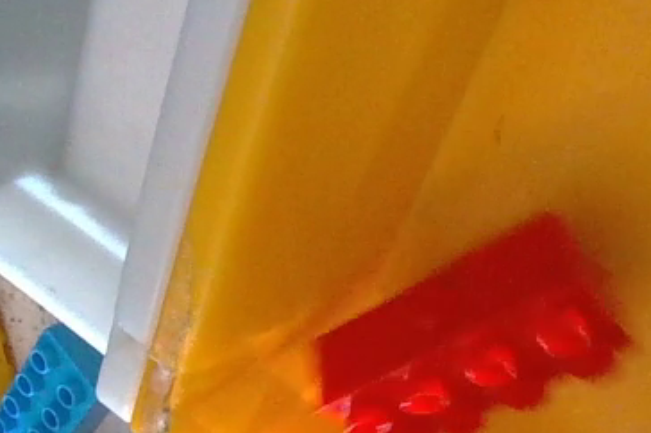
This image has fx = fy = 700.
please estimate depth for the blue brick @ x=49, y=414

The blue brick @ x=49, y=414 sits about 0.260 metres away.

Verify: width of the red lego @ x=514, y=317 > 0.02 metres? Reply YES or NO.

YES.

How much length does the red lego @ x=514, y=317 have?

Roughly 0.061 metres at its longest.

